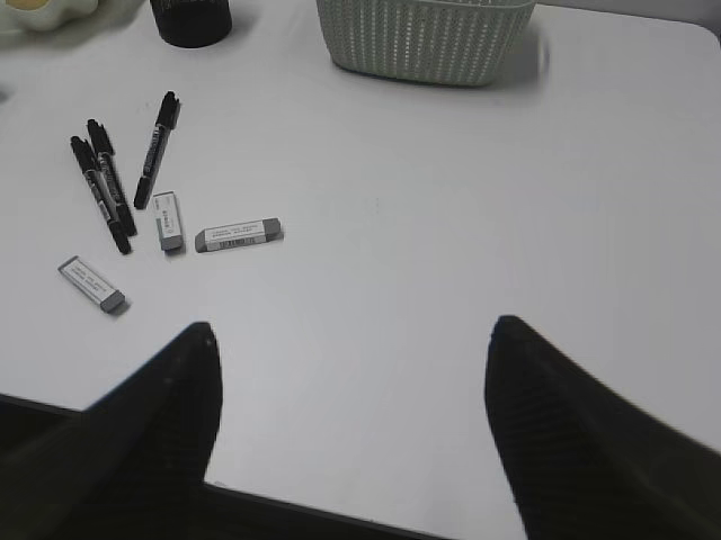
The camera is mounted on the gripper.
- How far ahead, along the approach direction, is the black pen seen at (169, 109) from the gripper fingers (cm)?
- Looks like 40.4 cm.
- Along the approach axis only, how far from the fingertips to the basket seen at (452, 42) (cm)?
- About 42.3 cm along the axis.
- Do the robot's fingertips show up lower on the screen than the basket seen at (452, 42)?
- Yes.
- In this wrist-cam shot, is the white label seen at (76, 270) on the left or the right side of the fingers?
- The answer is left.
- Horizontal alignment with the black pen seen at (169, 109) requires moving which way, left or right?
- I'd say left.
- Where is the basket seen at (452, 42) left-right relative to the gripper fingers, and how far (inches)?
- I'd say 3.6 in to the right.
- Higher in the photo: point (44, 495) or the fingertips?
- The fingertips are higher in the photo.
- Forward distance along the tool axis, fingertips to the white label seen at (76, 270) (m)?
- 0.249 m more.
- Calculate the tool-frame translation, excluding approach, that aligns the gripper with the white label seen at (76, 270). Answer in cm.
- Move 19.0 cm to the left and 9.9 cm down.
